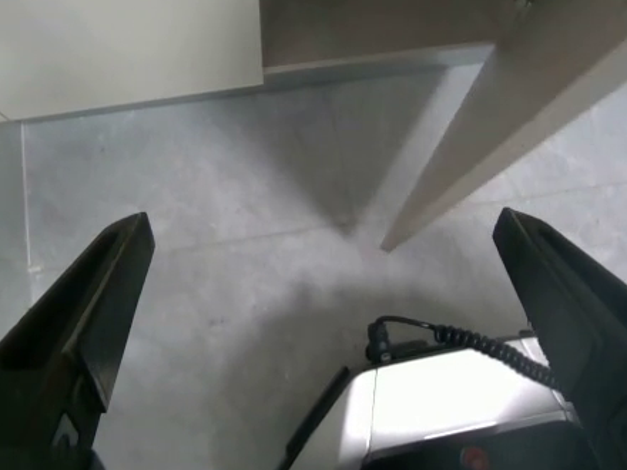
In the actual world, point [214, 413] is how far from point [16, 244] (cm)?
41.5
Based on this photo, what's the distance between point [466, 271] and point [470, 42] (cm)?
37.1
what's the real distance point [255, 69] to point [332, 244]
(Unit: cm)
30.5
From the camera, how far is point [214, 413] (cm)?
71.6
